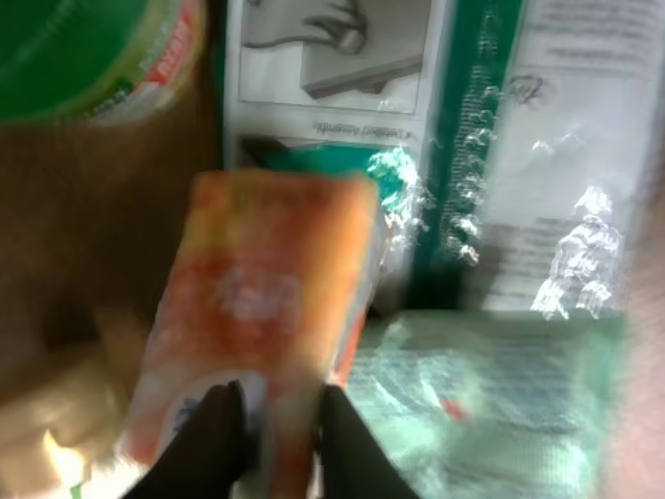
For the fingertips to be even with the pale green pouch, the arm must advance 1.0 inches.
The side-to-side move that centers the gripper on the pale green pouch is 2.3 inches right.
